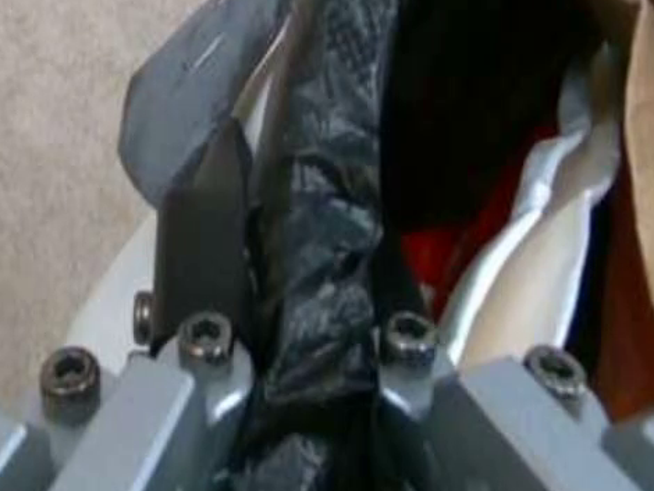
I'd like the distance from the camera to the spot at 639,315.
about 150 mm
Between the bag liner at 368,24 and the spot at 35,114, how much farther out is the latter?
about 438 mm
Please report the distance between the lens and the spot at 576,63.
about 173 mm
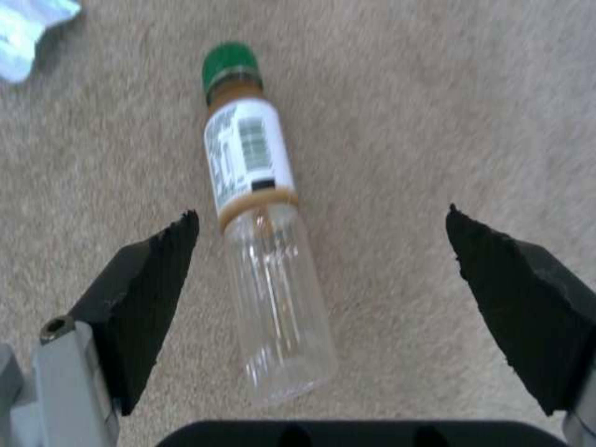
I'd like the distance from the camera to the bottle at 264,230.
about 166 mm
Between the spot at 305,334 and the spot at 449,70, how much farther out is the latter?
about 85 mm
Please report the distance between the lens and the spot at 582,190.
about 228 mm
